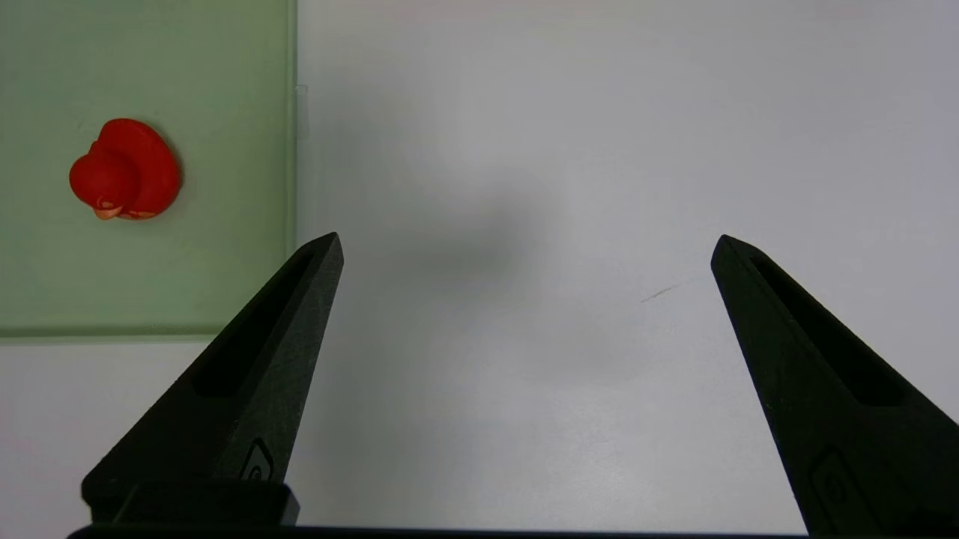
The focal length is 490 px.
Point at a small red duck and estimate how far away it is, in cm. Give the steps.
Position in the image: (124, 177)
Edge pixels: (96, 215), (160, 136)
Size in the image = sqrt((160 - 96)**2 + (215 - 136)**2) = 102 px
Physical size ~ 5.0 cm
Depth = focal length * physical size / size in the image = 490 * 5.0 / 102 = 24.0 cm
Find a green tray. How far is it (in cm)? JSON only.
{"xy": [174, 64], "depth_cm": 27.0}
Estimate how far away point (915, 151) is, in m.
0.274
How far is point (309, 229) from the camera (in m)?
0.268
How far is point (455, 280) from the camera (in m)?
0.267
